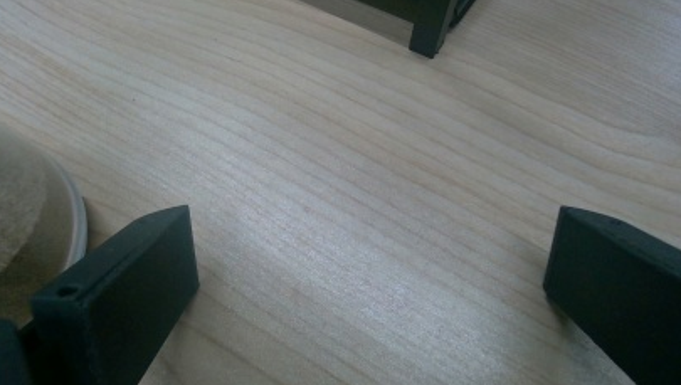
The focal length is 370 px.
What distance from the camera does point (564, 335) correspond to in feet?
0.303

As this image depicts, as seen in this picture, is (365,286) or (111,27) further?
(111,27)

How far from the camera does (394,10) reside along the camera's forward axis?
0.470 ft

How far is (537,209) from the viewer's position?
0.357ft

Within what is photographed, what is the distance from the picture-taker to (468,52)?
0.139 meters

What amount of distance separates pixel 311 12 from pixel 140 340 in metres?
0.134

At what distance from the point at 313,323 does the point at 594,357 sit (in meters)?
0.069

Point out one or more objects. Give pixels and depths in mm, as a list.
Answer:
- white jar (14,212): 76 mm
- shelf leg (432,26): 126 mm

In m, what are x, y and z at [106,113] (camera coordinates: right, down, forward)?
(-0.081, -0.028, 0.126)

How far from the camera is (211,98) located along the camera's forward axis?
129mm

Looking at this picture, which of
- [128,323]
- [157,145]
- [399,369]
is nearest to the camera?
[128,323]

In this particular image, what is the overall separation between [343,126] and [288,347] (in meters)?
0.070

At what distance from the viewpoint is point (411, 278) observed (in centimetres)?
9.9

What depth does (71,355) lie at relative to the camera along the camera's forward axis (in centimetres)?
5.2

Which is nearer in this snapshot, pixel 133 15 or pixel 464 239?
pixel 464 239

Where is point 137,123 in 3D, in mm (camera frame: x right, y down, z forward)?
(-69, -23, 124)

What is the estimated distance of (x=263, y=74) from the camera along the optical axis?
0.439ft

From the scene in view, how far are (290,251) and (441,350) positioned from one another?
0.154 feet
